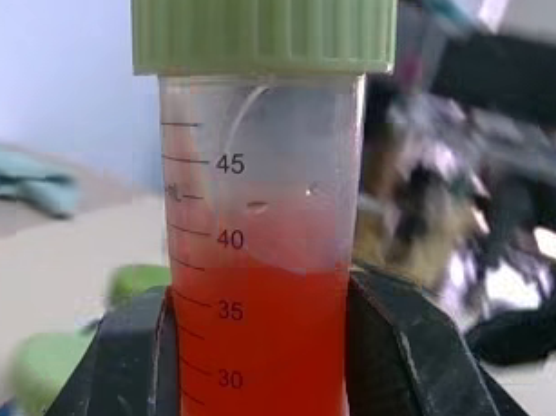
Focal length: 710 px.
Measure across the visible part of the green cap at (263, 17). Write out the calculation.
True size ≈ 3.2 cm
Edges: (132, 18), (395, 16)
Size in the image = √((395 − 132)² + (18 − 16)²) = 263 px
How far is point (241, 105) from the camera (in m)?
0.08
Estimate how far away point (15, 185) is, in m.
0.68
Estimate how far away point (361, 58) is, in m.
0.08
